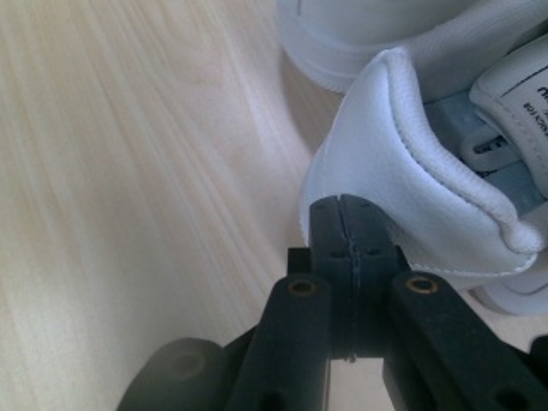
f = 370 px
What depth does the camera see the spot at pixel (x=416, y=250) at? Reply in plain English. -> The photo places the spot at pixel (x=416, y=250) at a depth of 0.108 meters.
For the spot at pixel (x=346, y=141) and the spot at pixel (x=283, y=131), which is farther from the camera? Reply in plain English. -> Between the spot at pixel (x=346, y=141) and the spot at pixel (x=283, y=131), the one lying at greater depth is the spot at pixel (x=283, y=131).
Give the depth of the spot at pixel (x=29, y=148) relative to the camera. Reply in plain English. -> The spot at pixel (x=29, y=148) has a depth from the camera of 0.226 meters.
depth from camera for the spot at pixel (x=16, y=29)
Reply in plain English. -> Looking through the camera, the spot at pixel (x=16, y=29) is about 0.250 meters away.
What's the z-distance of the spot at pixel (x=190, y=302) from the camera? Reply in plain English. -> The estimated depth of the spot at pixel (x=190, y=302) from the camera is 0.193 meters.
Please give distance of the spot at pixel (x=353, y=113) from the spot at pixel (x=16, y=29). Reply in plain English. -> The estimated distance from the spot at pixel (x=16, y=29) to the spot at pixel (x=353, y=113) is 0.248 meters.
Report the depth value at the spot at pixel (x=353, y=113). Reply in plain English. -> From the viewpoint of this photo, the spot at pixel (x=353, y=113) is 0.108 meters away.
